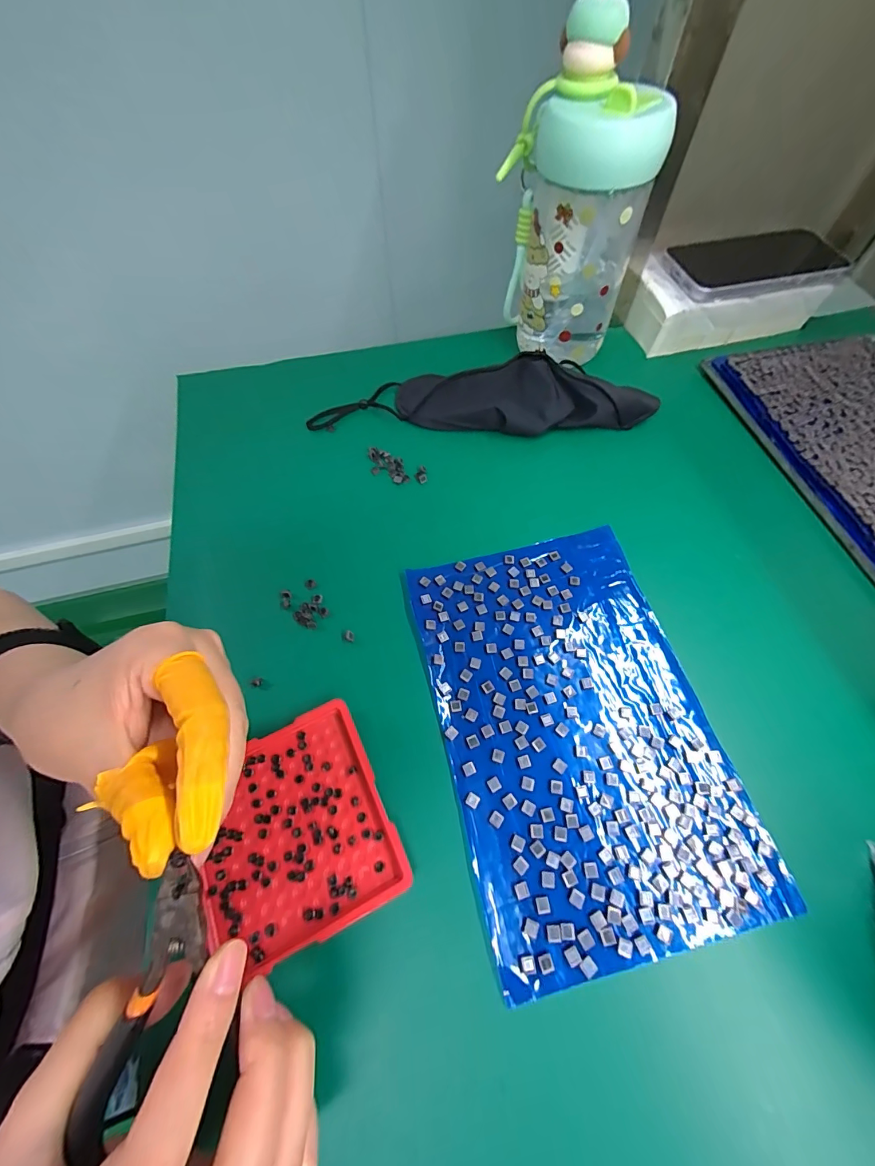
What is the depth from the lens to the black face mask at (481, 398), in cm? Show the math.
Edge pixels: (321, 412), (656, 412)
True size across the line of sight ≈ 28.2 cm
Size in the image = 656 - 321 = 335 px
Focal length ≈ 410 px
Depth = focal length · true size / size in the image = 410 · 28.2 / 335 = 34.5 cm
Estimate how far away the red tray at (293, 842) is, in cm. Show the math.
Edge pixels: (207, 942), (402, 843)
True size across the line of sight ≈ 11.3 cm
Size in the image = √((402 - 207)² + (942 - 843)²) = 219 px
Depth = focal length · true size / size in the image = 410 · 11.3 / 219 = 21.2 cm
